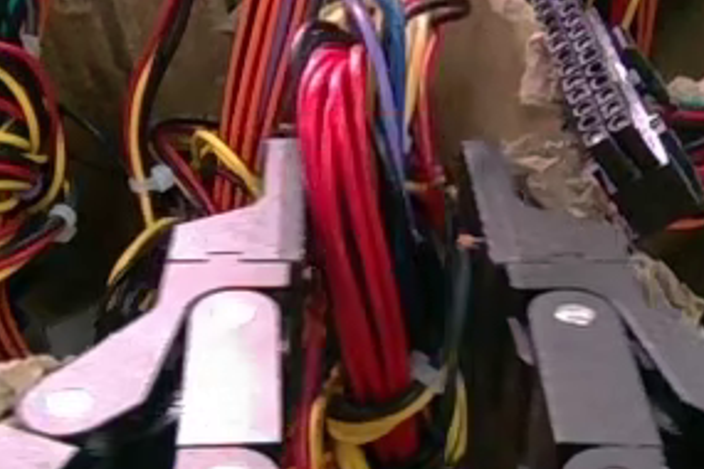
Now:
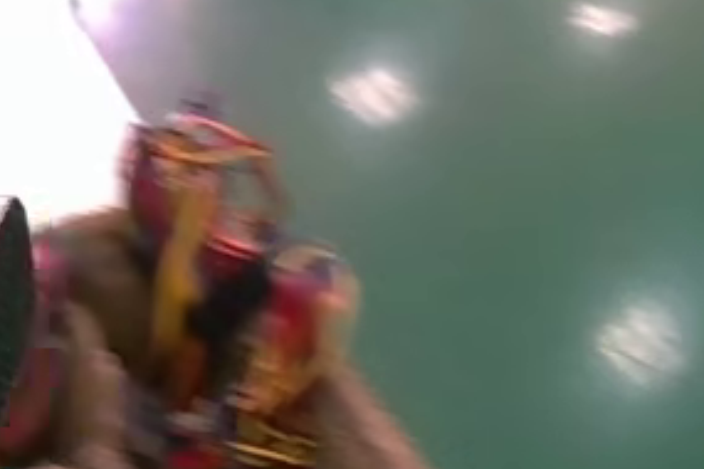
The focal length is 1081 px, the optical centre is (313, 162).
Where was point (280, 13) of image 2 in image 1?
out of view
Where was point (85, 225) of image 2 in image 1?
out of view
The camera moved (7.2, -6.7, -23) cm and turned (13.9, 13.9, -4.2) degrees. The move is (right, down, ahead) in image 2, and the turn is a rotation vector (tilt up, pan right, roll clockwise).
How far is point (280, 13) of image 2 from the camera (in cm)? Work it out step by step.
Match in image 1: out of view, so can't triangulate
Estimated depth ≈ 231.0 cm
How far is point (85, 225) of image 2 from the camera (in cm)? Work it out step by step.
Match in image 1: out of view, so can't triangulate
Estimated depth ≈ 48.3 cm
